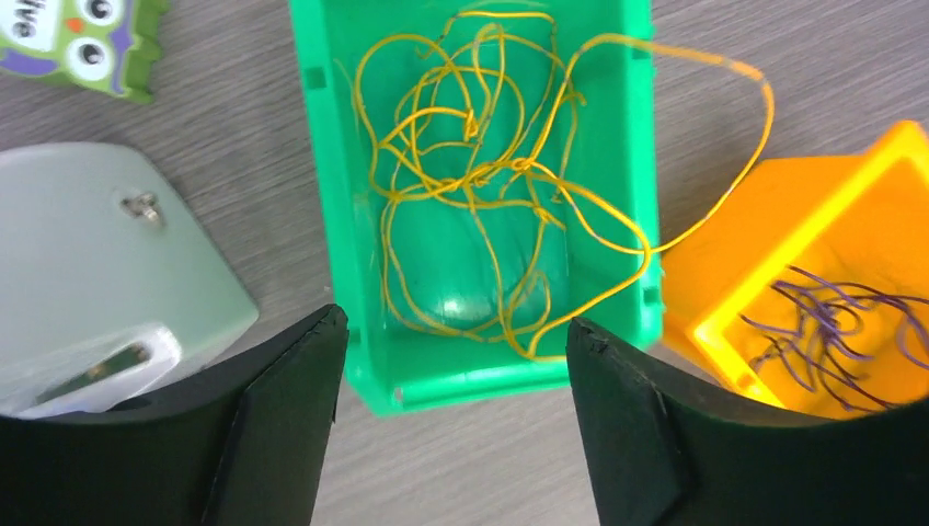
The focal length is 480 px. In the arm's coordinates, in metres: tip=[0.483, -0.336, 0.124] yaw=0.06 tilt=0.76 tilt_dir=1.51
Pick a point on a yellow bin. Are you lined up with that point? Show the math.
Yellow bin: at (824, 214)
Going straight down, the gripper lands at: (435, 276)
Offset right in the picture ≈ 0.147 m
Offset up in the picture ≈ 0.033 m
Picture right, in the arm's axes = (cos(yaw), sin(yaw)) = (cos(0.06), sin(0.06)) = (0.998, 0.060)
Picture up, in the arm's axes = (-sin(yaw), cos(yaw)) = (-0.060, 0.998)
Move = offset right · picture right + offset up · picture up = 0.147 · (0.998, 0.060) + 0.033 · (-0.060, 0.998) = (0.145, 0.042) m
Goal = tip + move = (0.483, -0.336) + (0.145, 0.042) = (0.628, -0.294) m
Length of the move = √(0.145² + 0.042²) = 0.151 m
Lined up (within 0.02 m)? 0.151 ≥ 0.02, so no
